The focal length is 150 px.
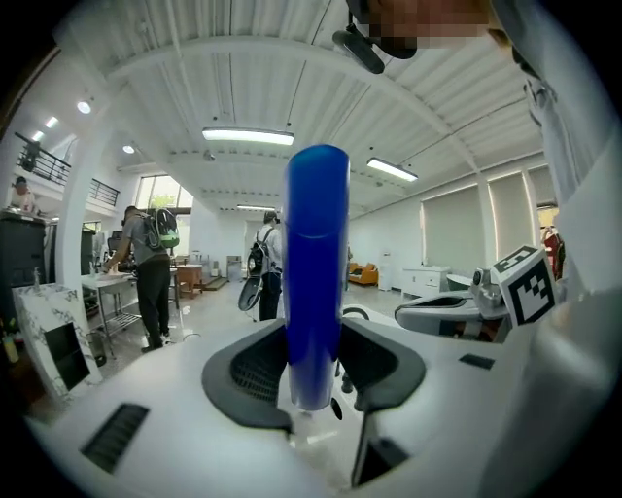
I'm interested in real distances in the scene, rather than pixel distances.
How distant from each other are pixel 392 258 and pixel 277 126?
4.369 meters

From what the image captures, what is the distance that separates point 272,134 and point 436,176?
11.664 ft

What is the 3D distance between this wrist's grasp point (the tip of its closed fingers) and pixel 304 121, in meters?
2.375

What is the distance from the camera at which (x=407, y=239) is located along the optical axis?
3.681m

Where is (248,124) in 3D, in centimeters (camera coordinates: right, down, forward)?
(-86.9, -175.1, 159.5)

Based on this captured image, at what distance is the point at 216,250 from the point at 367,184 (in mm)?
5007

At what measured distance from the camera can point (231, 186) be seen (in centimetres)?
349.4

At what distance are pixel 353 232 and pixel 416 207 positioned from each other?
9.380 ft

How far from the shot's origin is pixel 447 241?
266.6 centimetres

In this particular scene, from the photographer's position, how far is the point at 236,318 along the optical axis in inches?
85.64

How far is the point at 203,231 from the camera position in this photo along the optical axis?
173.22 inches

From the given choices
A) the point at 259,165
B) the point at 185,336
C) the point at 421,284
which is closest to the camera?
the point at 185,336

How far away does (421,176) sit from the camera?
2.724 meters

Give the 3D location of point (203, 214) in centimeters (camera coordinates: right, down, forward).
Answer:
(-372.1, -120.9, 439.4)

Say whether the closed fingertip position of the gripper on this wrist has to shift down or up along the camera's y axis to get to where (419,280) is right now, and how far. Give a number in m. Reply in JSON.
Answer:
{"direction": "down", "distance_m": 0.663}

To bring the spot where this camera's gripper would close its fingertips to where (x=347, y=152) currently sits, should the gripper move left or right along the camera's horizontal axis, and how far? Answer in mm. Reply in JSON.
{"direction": "right", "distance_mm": 642}

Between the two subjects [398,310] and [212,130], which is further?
[212,130]

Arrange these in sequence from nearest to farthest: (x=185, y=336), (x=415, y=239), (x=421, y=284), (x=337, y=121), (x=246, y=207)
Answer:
(x=185, y=336) < (x=337, y=121) < (x=421, y=284) < (x=415, y=239) < (x=246, y=207)

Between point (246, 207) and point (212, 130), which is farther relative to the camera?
point (246, 207)

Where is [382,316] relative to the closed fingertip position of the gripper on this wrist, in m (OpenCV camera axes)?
(0.613, 0.531, 1.025)

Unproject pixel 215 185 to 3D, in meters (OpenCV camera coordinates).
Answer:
(-2.531, -1.700, 3.330)

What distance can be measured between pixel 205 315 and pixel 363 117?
3.912 metres

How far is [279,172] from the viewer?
3.022 m

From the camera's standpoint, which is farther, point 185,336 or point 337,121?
point 337,121

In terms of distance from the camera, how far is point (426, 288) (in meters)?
2.692

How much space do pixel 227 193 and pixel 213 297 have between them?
9.550 feet

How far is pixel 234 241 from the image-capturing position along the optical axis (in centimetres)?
478.2
